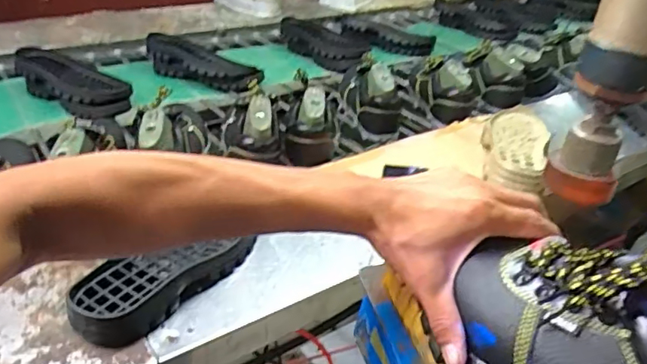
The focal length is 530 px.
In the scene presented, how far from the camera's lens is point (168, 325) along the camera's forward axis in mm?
570

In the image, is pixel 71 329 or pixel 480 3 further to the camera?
pixel 480 3

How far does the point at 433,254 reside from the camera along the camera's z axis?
38.1cm

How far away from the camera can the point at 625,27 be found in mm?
301

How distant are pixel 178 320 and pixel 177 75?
881 millimetres

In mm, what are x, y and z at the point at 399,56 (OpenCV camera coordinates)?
(236, -389, 1660)

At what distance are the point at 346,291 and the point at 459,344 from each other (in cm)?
30.3

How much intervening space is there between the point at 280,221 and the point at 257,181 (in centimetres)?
3.6

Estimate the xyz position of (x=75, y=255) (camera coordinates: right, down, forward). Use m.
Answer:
(-0.171, 0.051, 0.363)

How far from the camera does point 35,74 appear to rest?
1.088 metres

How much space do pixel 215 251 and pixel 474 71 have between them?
889 mm

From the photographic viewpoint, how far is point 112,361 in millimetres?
517

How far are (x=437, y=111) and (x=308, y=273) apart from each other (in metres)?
0.645

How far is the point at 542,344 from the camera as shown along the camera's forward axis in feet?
1.085

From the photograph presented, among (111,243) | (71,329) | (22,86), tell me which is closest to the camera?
(111,243)

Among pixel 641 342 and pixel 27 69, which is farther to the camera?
pixel 27 69

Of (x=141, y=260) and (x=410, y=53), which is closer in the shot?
(x=141, y=260)

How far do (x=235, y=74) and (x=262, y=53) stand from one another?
1.235ft

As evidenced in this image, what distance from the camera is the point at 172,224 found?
1.223 ft

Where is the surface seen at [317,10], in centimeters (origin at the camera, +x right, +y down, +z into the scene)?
(-2.4, -67.6, 208.7)

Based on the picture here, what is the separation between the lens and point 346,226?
1.316 ft

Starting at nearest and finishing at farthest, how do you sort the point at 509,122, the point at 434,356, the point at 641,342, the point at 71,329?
1. the point at 641,342
2. the point at 434,356
3. the point at 71,329
4. the point at 509,122

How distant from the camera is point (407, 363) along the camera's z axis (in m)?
0.432
